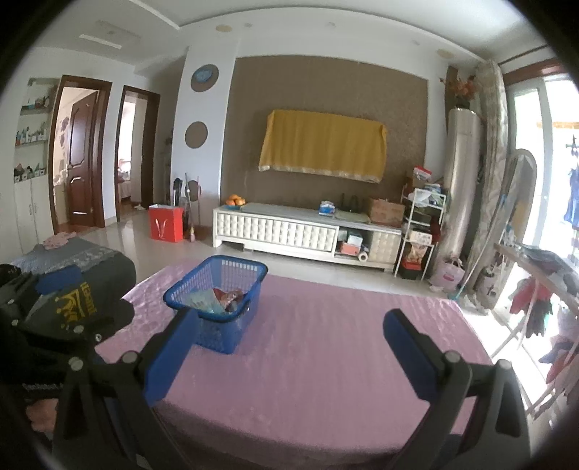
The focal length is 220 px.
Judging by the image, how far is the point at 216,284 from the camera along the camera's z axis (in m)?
0.62

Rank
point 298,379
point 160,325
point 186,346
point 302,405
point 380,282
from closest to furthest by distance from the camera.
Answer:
point 186,346, point 302,405, point 298,379, point 160,325, point 380,282

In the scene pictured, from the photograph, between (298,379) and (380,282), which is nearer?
(298,379)

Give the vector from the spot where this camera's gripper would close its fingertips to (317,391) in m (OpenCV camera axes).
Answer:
(0.052, 0.253, 0.238)

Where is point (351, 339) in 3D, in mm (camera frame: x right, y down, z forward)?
(158, 244, 523)

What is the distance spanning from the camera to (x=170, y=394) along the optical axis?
0.977 feet

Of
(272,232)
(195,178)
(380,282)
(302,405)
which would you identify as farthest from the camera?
(195,178)

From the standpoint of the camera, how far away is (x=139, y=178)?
2975 mm

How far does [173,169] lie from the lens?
2118mm

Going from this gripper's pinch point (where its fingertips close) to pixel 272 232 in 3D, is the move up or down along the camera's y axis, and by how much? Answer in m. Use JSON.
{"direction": "up", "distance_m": 0.148}

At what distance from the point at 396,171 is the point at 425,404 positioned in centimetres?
202.3

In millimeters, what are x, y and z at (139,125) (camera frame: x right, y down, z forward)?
(-2514, -1998, 2645)

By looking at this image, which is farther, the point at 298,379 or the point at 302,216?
the point at 302,216

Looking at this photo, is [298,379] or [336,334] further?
[336,334]

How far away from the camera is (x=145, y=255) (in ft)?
5.61

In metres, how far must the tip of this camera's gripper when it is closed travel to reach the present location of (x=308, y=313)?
0.51

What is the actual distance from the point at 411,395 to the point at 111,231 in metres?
3.08

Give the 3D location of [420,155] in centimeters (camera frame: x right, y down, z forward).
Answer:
(127.8, -88.2, 178.3)

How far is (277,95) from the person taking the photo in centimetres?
181.2

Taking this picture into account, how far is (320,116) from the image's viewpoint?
5.805ft

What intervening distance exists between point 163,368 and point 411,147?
2330 mm

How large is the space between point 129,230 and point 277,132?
6.751ft

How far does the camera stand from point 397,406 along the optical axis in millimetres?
320

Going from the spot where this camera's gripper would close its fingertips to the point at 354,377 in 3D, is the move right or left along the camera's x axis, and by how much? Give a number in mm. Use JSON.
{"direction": "right", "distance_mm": 138}

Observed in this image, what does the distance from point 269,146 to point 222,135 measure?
0.54 m

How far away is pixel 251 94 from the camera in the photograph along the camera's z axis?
1834 millimetres

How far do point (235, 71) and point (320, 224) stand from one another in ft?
6.06
